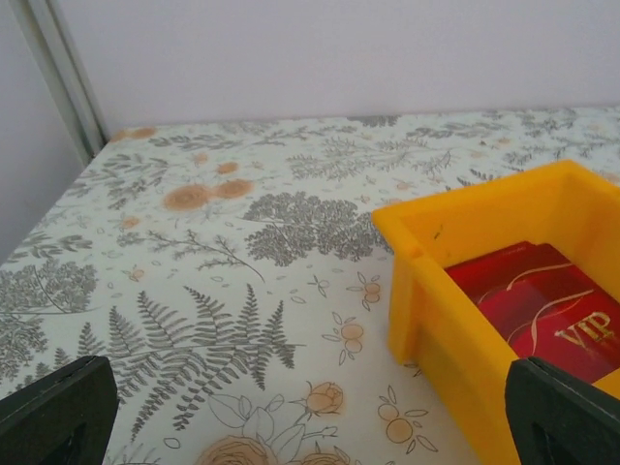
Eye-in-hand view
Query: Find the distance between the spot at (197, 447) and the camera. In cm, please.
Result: 19.7 cm.
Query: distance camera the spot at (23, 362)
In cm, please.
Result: 23.9 cm.
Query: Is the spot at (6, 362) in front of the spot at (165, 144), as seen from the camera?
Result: Yes.
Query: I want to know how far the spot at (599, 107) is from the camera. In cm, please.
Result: 45.1 cm.
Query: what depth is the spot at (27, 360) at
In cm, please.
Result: 23.9 cm.
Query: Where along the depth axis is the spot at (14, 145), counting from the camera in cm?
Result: 37.6 cm.
